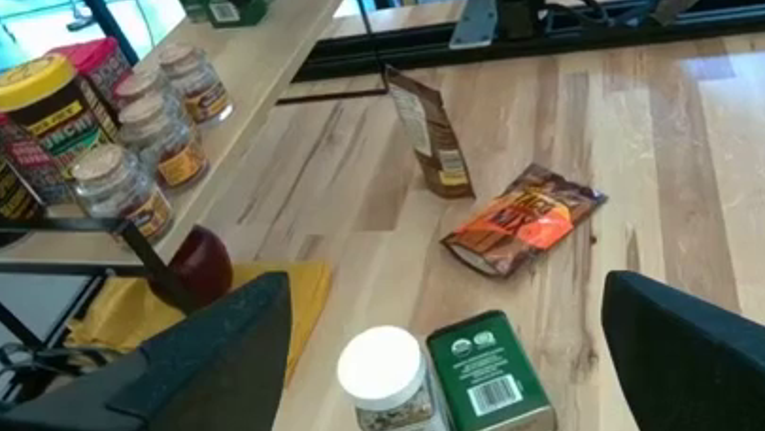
For the fingertips to be even with the white-lidded seasoning jar located at (384, 373), the arm must advance 169 mm.
The lateral move that lines the hand up with the white-lidded seasoning jar located at (384, 373) is 10 mm to the left.
Looking through the wrist camera, the vertical separation between the gripper's forward line and the white-lidded seasoning jar located at (384, 373) is 134 mm down.
